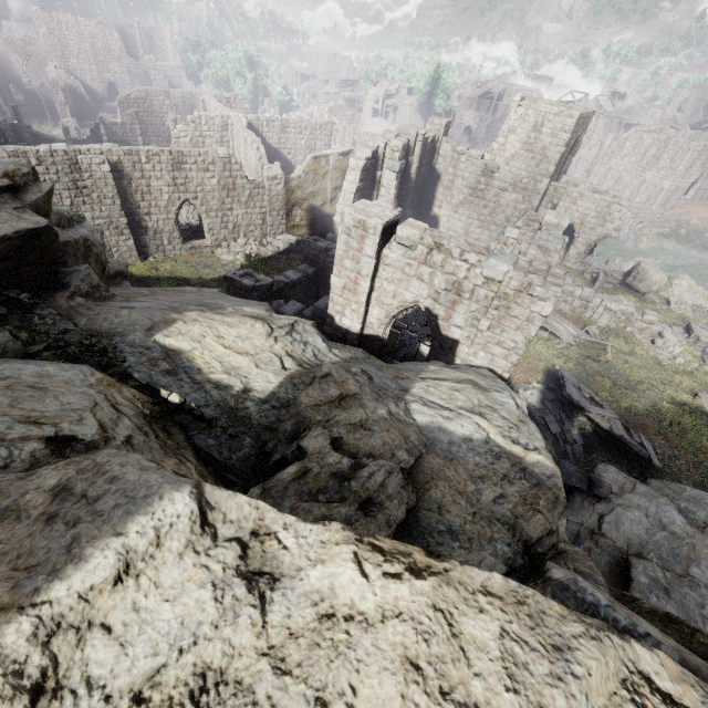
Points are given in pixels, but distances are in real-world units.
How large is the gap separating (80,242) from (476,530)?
10.5 m

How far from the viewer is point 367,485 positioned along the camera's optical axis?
3732mm

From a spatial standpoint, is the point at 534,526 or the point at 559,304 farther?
the point at 559,304

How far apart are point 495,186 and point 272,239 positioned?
53.9ft

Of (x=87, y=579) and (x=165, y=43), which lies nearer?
(x=87, y=579)

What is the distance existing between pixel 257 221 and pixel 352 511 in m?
25.6

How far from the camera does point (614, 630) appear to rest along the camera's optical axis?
74.7 inches

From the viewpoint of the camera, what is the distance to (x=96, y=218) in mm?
20922

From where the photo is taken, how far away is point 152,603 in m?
1.53

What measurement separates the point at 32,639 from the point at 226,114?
35385 mm

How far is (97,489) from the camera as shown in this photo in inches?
69.0

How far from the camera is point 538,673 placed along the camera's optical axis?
5.31 ft

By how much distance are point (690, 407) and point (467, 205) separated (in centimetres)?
1825

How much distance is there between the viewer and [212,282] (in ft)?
71.3

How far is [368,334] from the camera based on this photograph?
12078 mm

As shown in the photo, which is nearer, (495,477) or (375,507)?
(375,507)

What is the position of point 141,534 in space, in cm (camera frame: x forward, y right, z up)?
(163, -98, -83)

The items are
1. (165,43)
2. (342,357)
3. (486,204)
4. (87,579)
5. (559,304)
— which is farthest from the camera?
(165,43)

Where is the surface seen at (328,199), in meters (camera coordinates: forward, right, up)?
(26.81, -1.97, 11.69)

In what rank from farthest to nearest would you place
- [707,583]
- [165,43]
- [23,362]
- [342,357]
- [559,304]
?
[165,43], [559,304], [707,583], [342,357], [23,362]

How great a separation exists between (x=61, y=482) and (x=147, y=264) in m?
25.0

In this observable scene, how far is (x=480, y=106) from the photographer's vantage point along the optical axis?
74250 millimetres

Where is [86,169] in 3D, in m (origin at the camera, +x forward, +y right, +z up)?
(19.08, -14.40, 9.93)
